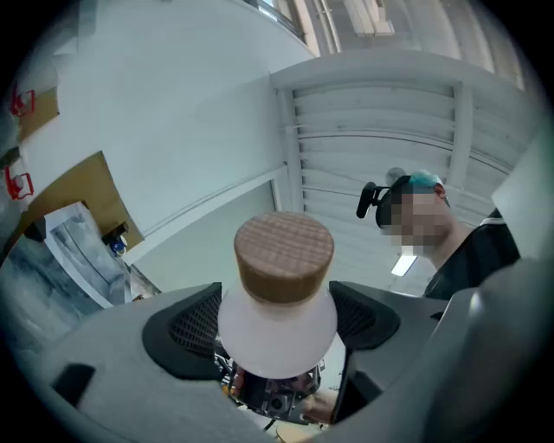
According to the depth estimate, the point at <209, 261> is 51.6 inches from the camera.
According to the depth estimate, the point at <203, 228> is 46.8 inches from the camera.
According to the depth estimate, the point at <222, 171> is 41.4 inches from the camera.
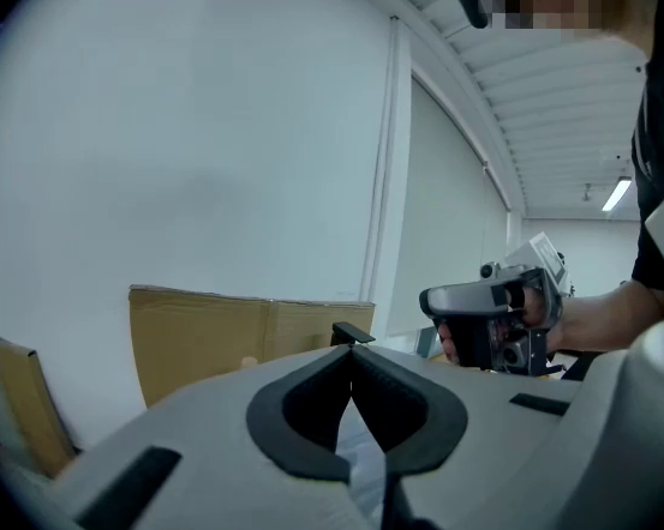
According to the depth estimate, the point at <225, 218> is 14.0 inches from the camera.
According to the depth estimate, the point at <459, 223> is 49.7 inches from the camera.
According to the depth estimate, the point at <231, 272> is 14.6 inches from the camera.
